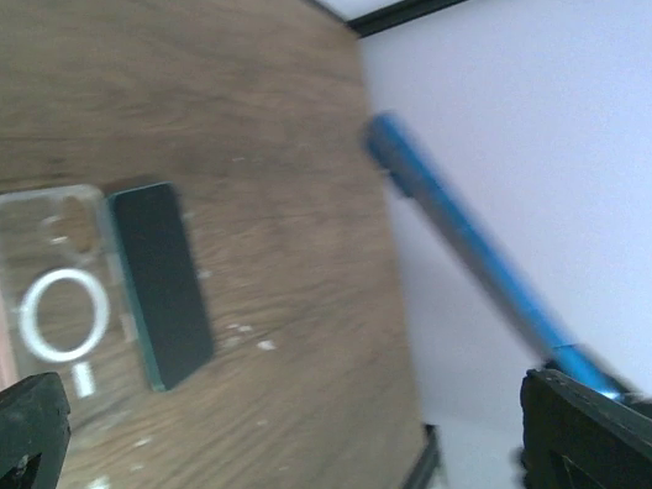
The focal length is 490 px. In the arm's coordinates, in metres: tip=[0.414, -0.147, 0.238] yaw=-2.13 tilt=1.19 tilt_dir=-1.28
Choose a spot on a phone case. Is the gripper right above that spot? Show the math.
Phone case: at (59, 275)
Where the gripper would land: left of the image
Error right in the image ≈ 0.086 m
Error up in the image ≈ 0.069 m
Image right, in the arm's axes = (cos(yaw), sin(yaw)) = (cos(-2.13), sin(-2.13)) = (-0.531, -0.848)
Image up, in the arm's axes = (-sin(yaw), cos(yaw)) = (0.848, -0.531)
Move = error right × image right + error up × image up = 0.086 × (-0.531, -0.848) + 0.069 × (0.848, -0.531) = (0.013, -0.110) m
New position = tip + move = (0.414, -0.147) + (0.013, -0.110) = (0.427, -0.257) m
Length of the move = √(0.013² + (-0.110)²) = 0.111 m
Lined up (within 0.02 m)? 0.111 ≥ 0.02, so no
